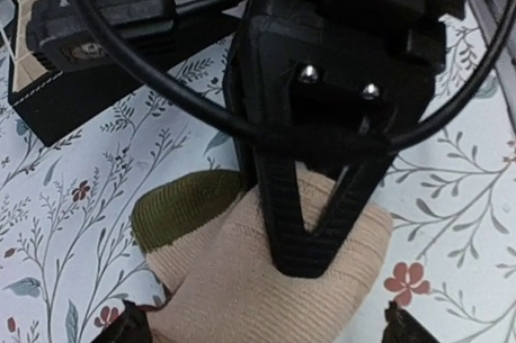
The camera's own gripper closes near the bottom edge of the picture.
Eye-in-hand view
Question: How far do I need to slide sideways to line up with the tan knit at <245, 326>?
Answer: 0.005 metres to the left

